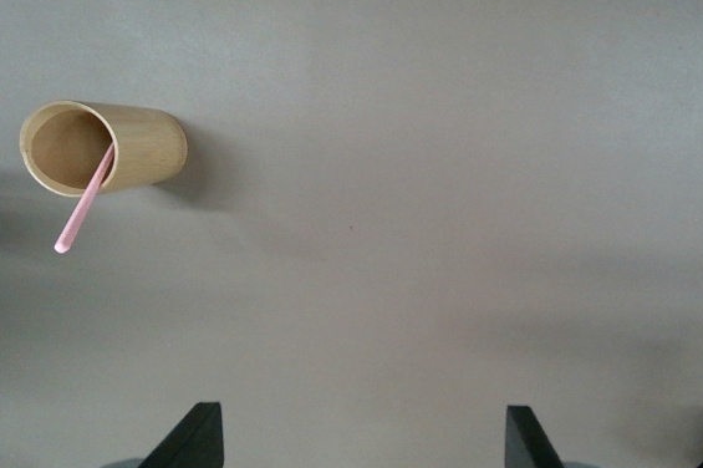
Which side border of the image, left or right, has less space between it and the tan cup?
Left
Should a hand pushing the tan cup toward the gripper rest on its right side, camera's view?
No
